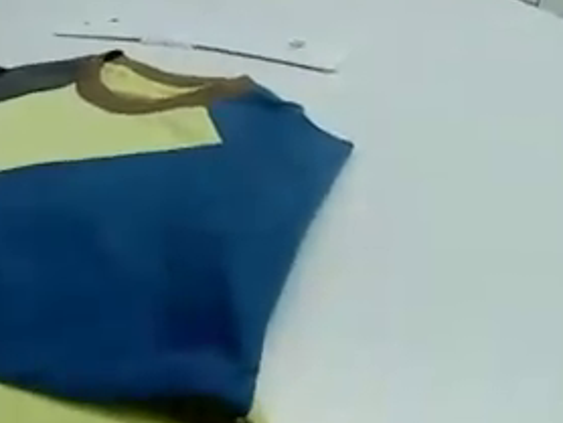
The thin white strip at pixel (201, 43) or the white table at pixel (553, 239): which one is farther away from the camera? the thin white strip
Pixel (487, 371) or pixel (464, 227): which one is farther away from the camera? pixel (464, 227)
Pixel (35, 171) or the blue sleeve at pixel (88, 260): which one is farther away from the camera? pixel (35, 171)
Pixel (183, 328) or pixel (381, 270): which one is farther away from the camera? pixel (381, 270)
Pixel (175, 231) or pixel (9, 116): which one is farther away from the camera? pixel (9, 116)
